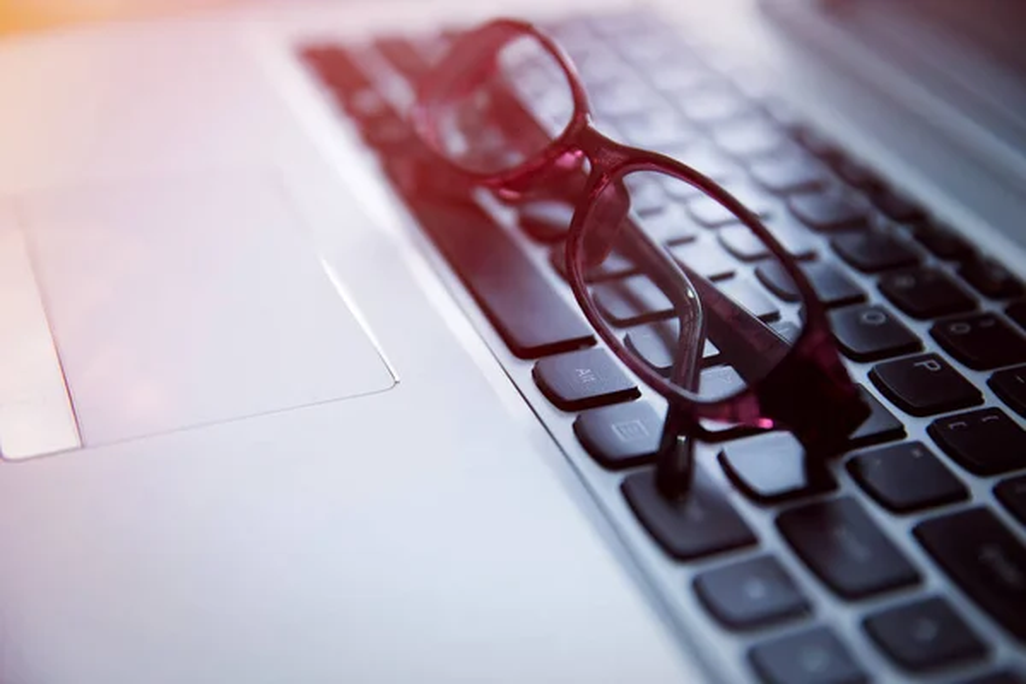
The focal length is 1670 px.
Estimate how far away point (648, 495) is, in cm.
33.6
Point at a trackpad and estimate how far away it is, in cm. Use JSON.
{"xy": [194, 306], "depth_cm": 38.4}
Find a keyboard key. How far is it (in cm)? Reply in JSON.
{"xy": [503, 281], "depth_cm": 39.8}
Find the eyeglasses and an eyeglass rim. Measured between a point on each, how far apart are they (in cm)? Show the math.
Eyeglasses: pixel (628, 238), depth: about 39.7 cm
Eyeglass rim: pixel (534, 159), depth: about 41.4 cm
Offset in the image plane: about 3.0 cm
Depth offset = 41.4 - 39.7 = 1.7 cm
Distance = sqrt(offset in the image plane^2 + depth offset^2) = sqrt(3.0^2 + 1.7^2) = 3.4 cm
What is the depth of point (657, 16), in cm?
53.3
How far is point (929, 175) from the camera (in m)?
0.46
